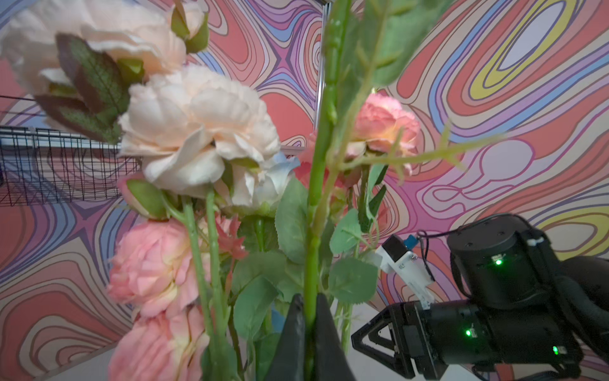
1. Say whether the pink rose located at (159, 351) is left of the gripper.
Yes.
2. From the gripper's perspective, how far above or below its aim is the pink rose located at (159, 351)?
Down by 0.025 m.
3. Need depth of the pink rose located at (159, 351) from the camera.
~0.103 m.
